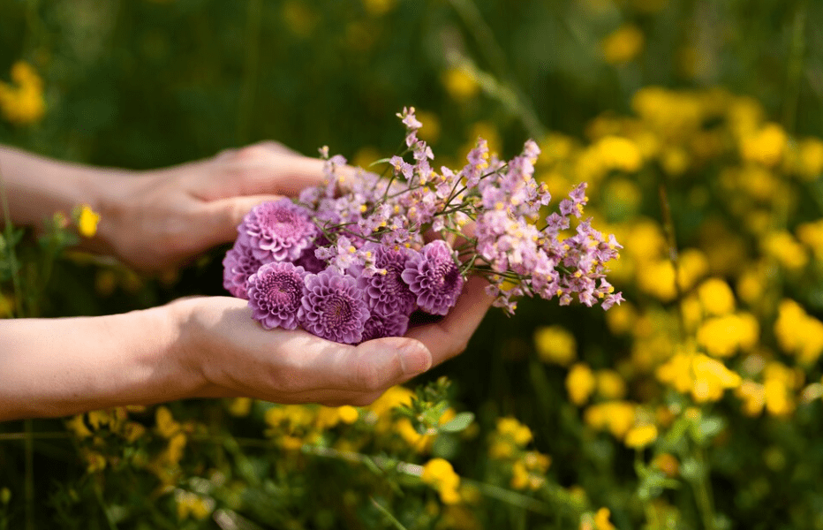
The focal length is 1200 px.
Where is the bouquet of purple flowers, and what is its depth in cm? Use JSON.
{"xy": [414, 246], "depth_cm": 72.4}
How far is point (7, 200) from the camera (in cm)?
91.1
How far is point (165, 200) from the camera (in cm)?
85.7
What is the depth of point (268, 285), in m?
0.697
